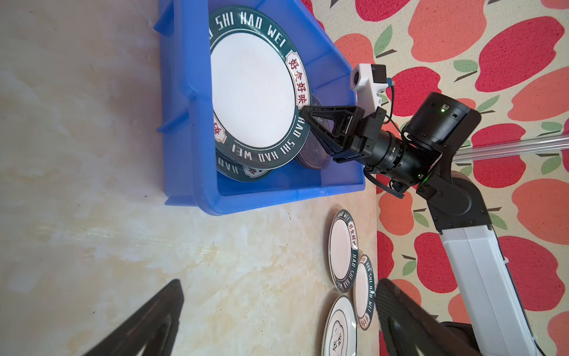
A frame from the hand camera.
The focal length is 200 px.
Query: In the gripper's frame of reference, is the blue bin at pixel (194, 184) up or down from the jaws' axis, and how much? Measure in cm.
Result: The up/down offset of the blue bin at pixel (194, 184) from the tool axis, in the end effector's frame, is 2.3 centimetres up.
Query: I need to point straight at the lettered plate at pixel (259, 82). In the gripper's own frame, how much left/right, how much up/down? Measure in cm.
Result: Move 2.3 centimetres to the left and 7.2 centimetres up.
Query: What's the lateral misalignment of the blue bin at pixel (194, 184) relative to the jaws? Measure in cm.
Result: It comes to 5.5 centimetres to the left.
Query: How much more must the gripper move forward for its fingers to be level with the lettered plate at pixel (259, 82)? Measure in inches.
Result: The lettered plate at pixel (259, 82): 8.7 inches.
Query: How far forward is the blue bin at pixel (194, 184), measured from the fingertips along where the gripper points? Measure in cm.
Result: Approximately 5.3 centimetres.
